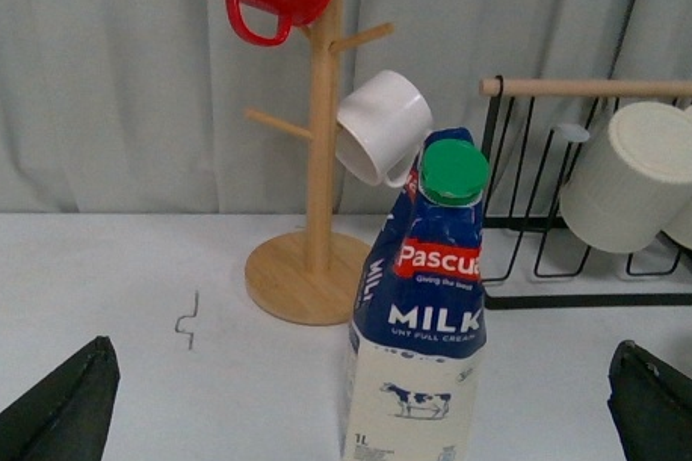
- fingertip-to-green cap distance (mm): 191
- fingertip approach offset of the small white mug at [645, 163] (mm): 299
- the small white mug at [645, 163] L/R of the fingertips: right
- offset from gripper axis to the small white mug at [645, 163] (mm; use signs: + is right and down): [232, 105]
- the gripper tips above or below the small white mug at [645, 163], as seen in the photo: below
